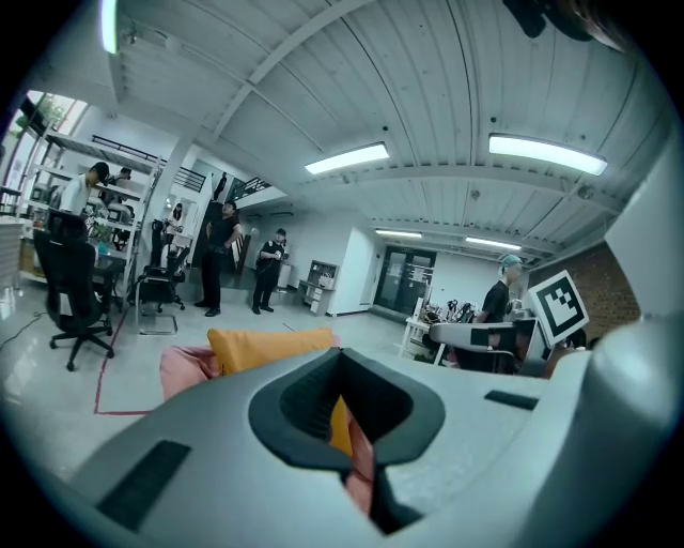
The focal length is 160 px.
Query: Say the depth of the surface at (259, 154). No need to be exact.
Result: About 2.4 m.
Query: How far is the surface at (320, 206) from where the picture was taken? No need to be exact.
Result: About 4.2 m.
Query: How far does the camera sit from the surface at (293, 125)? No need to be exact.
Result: About 1.7 m.
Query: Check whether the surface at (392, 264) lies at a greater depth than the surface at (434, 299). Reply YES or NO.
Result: YES.
